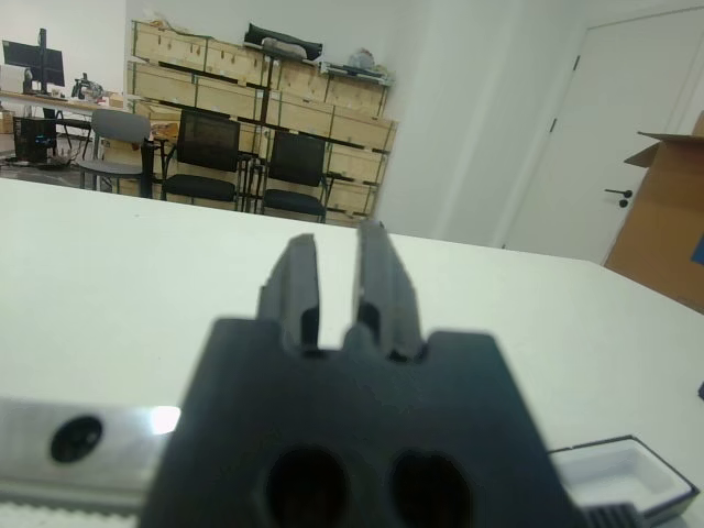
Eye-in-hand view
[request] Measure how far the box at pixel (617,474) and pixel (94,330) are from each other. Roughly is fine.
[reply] around 0.4 m
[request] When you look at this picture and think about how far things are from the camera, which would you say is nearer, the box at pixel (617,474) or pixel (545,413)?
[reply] the box at pixel (617,474)
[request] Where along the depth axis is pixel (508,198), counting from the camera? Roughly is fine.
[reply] around 2.8 m
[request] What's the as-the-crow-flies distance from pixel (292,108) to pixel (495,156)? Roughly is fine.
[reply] around 1.7 m
